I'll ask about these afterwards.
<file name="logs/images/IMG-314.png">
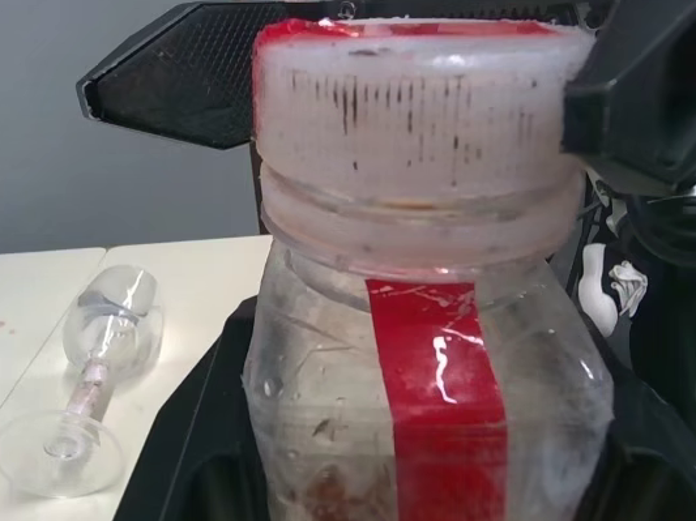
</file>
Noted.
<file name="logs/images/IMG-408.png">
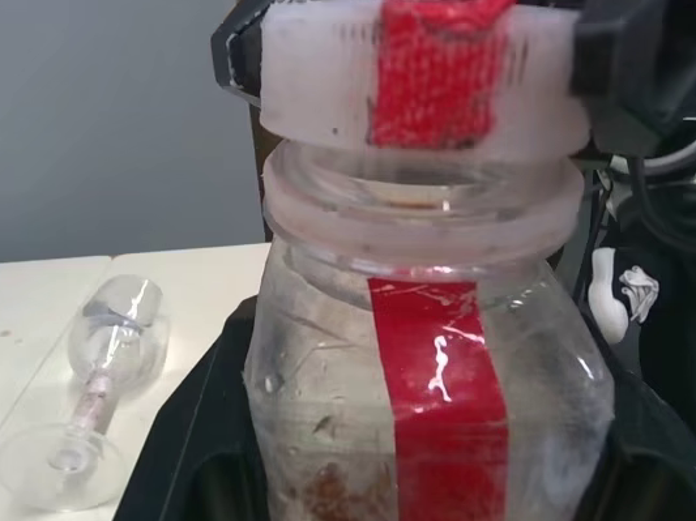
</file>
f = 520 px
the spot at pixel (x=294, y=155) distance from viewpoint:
6 centimetres
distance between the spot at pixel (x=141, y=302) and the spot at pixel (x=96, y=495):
15 centimetres
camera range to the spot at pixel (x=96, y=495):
31 centimetres
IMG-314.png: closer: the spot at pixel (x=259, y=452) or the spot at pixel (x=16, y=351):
The spot at pixel (x=259, y=452)
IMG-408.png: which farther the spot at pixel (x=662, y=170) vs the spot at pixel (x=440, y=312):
The spot at pixel (x=662, y=170)
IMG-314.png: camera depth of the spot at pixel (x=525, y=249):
6 centimetres
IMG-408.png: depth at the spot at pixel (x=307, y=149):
6 centimetres
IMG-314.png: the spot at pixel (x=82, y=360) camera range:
36 centimetres
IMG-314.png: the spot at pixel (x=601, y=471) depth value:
6 centimetres
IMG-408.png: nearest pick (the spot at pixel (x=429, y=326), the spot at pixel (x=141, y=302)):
The spot at pixel (x=429, y=326)
